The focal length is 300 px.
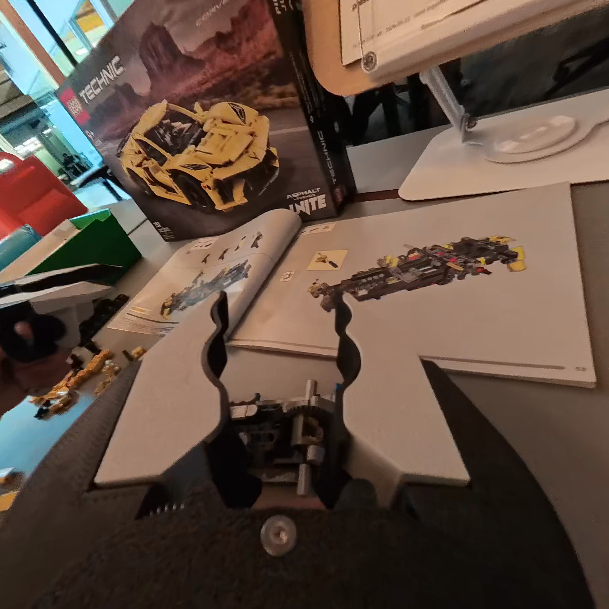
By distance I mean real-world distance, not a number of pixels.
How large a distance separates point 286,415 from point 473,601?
5.97 inches

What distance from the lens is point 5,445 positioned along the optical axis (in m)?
0.33

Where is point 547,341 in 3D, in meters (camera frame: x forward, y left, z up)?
(0.185, -0.139, -0.022)

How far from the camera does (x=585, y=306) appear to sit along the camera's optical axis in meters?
0.19

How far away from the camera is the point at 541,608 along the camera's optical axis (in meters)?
0.04

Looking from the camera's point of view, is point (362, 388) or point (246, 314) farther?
point (246, 314)

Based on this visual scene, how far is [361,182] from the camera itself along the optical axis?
43.7 cm

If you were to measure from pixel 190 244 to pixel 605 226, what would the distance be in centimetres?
51.4

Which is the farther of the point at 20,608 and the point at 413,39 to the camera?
the point at 413,39

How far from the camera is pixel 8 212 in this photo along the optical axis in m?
1.08

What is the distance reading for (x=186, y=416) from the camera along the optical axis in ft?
0.23

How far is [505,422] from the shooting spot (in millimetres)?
163

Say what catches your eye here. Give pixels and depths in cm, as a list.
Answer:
- set box [221,120]: 36.4 cm

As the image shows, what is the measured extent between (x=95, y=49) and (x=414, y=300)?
469mm

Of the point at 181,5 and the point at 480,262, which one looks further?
the point at 181,5

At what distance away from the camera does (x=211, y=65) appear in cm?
32.6

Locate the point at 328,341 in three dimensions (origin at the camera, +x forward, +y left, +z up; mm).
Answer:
(248, -18, -31)

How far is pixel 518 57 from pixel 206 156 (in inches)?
113.49
